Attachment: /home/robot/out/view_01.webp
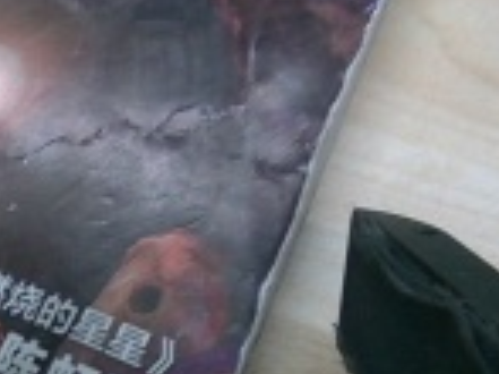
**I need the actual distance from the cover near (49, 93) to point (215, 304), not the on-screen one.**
52 millimetres.

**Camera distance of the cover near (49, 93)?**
135 millimetres.

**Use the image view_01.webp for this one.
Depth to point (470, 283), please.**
81 millimetres.

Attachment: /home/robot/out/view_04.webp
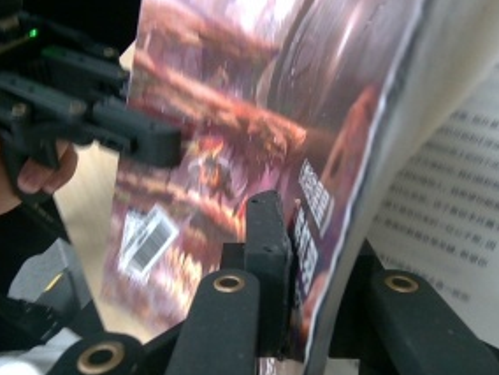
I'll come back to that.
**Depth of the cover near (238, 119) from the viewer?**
156 millimetres.

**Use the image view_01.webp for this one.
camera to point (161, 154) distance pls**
128 millimetres.

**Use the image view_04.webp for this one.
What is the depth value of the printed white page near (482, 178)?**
155 millimetres.

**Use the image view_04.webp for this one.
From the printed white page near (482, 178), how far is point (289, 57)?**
95 millimetres.

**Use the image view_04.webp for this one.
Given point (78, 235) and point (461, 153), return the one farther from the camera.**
Point (78, 235).

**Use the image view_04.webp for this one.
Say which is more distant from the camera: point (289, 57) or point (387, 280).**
Point (289, 57).

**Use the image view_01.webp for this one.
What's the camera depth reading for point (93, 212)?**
123 millimetres.

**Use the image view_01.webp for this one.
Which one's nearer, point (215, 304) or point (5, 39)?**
Point (215, 304).

